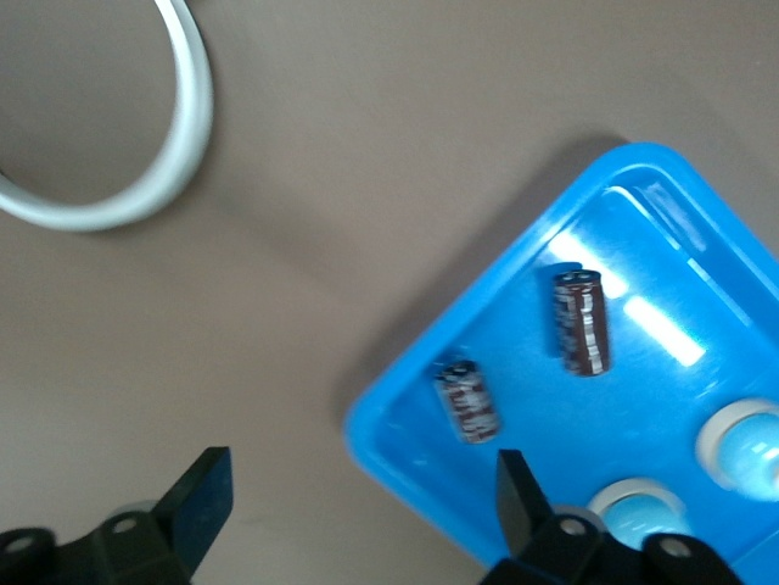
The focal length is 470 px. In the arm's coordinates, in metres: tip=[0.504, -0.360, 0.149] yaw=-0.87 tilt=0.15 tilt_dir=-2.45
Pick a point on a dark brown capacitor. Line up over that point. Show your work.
Dark brown capacitor: pixel (579, 305)
Going straight down, the gripper lands at: (378, 336)
Offset right in the image ≈ 0.120 m
Offset up in the image ≈ 0.028 m
Image right, in the arm's axes = (cos(yaw), sin(yaw)) = (cos(-0.87), sin(-0.87)) = (0.645, -0.764)
Image up, in the arm's axes = (-sin(yaw), cos(yaw)) = (0.764, 0.645)
Move = offset right × image right + offset up × image up = 0.120 × (0.645, -0.764) + 0.028 × (0.764, 0.645) = (0.099, -0.074) m
New position = tip + move = (0.504, -0.360) + (0.099, -0.074) = (0.603, -0.434) m
Length of the move = √(0.099² + (-0.074)²) = 0.124 m
Lined up already (within 0.02 m)? 0.124 ≥ 0.02, so no
